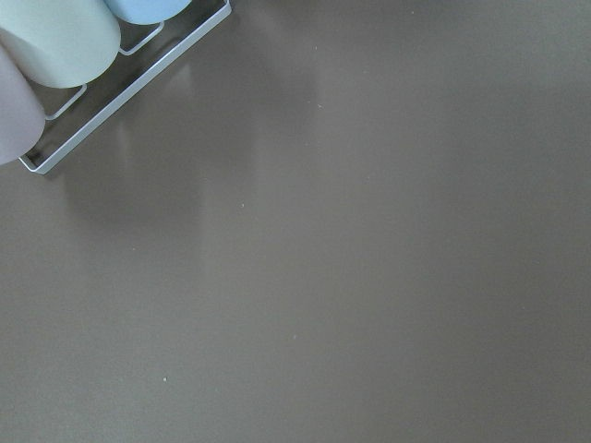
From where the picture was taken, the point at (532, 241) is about 37.4 cm away.
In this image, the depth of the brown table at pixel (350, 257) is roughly 37.5 cm.
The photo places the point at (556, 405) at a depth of 36.9 cm.
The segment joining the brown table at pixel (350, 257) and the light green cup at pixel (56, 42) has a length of 26.6 cm.
